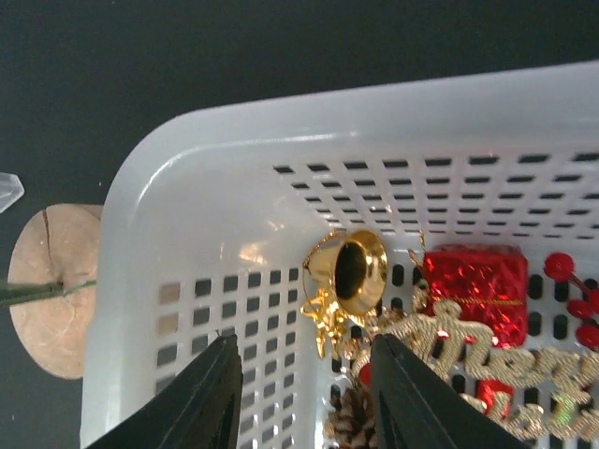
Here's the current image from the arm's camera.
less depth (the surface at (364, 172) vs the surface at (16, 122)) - The surface at (364, 172)
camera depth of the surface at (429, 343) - 13.9 cm
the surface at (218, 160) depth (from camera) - 10.1 cm
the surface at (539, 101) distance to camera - 6.9 cm
